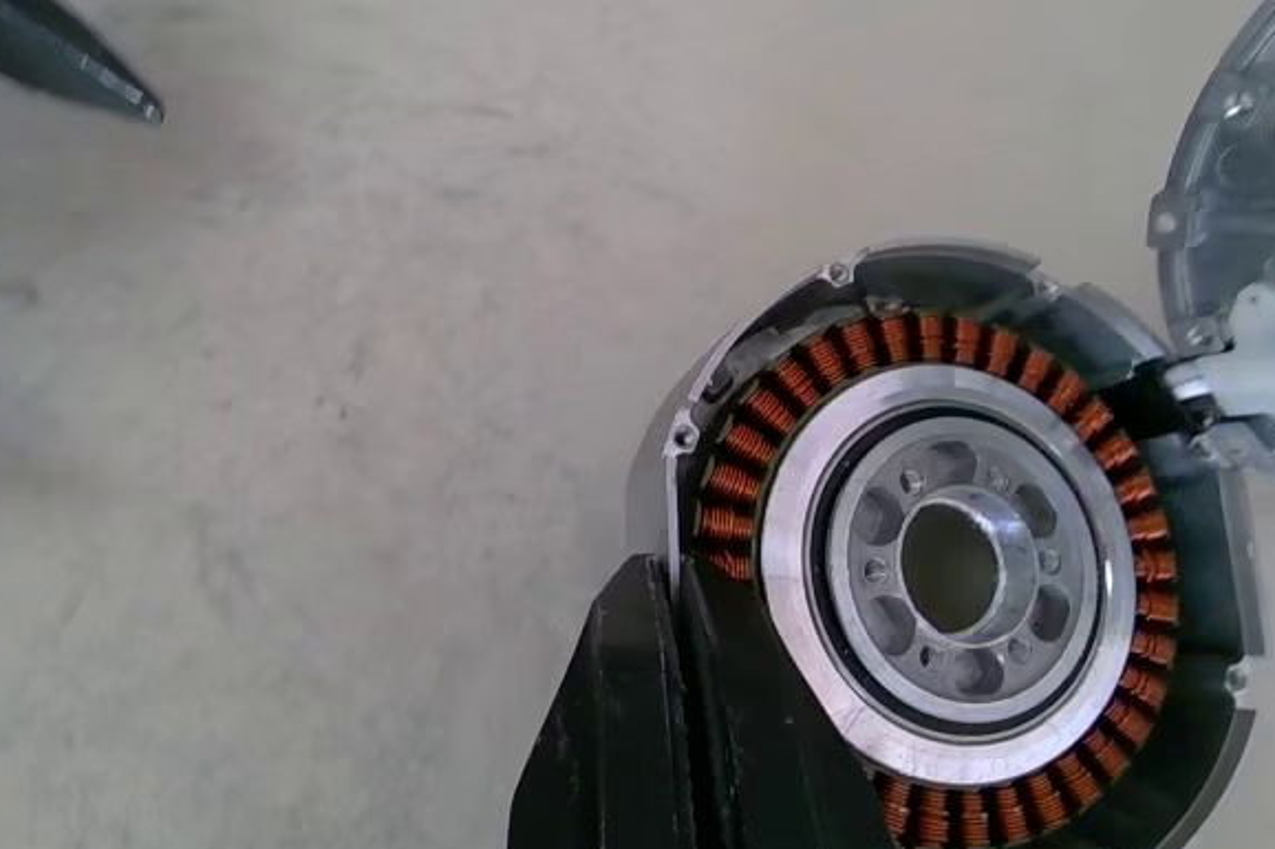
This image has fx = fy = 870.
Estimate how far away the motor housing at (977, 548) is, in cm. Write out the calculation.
Actual span ≈ 8.4 cm
Edges: (782, 297), (1197, 830)
Span in pixels = √((1197 − 782)² + (830 − 297)²) = 676 px
Depth = focal length × actual span / span in pixels = 870 × 8.4 / 676 = 10.8 cm
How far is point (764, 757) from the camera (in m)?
0.067
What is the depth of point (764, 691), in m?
0.072
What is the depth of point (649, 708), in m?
0.071
